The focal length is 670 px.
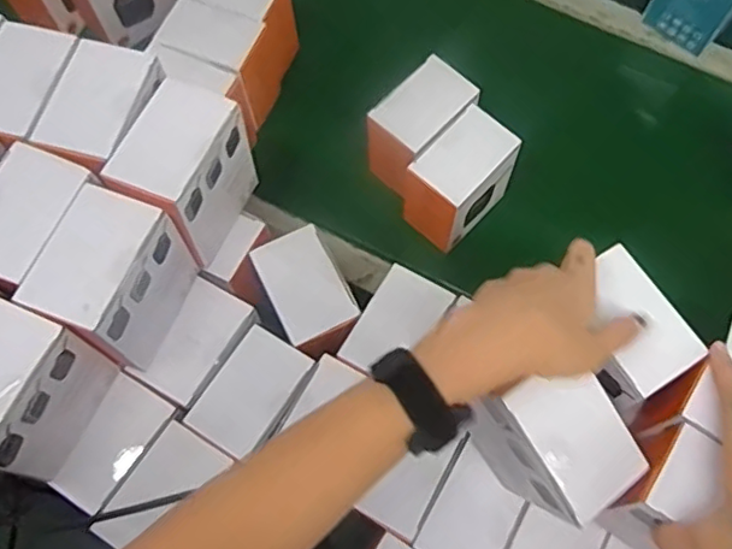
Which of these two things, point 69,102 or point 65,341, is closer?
point 65,341

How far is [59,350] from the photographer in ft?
1.50

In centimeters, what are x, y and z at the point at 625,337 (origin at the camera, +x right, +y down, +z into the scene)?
(16.2, 3.9, 41.0)

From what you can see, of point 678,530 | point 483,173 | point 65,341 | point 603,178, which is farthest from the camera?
point 603,178

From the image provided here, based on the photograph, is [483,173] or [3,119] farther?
[483,173]

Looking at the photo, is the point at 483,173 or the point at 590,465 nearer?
the point at 590,465

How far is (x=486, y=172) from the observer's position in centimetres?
62.4

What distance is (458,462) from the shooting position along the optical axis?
1.743ft

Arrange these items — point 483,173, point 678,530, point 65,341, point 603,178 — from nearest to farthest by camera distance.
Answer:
1. point 678,530
2. point 65,341
3. point 483,173
4. point 603,178

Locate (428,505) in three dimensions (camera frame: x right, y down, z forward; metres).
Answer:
(0.049, 0.179, 0.521)

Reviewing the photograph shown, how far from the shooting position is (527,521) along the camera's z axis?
0.51 metres

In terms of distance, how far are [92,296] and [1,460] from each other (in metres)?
0.12

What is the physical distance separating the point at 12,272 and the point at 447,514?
0.36 metres

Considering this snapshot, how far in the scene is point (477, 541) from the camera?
51.1 cm

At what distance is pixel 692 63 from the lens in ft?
2.69

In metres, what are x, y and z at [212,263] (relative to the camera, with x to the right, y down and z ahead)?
(-0.132, -0.010, 0.593)

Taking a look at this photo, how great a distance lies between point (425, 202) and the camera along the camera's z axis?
67.5cm

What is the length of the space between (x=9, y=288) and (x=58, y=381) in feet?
0.23

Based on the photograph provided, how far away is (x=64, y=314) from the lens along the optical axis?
0.46m

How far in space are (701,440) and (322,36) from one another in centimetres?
74.6

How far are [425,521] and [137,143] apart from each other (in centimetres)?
35.9

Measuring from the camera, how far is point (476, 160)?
0.63 m

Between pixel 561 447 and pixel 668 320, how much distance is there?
0.12 meters
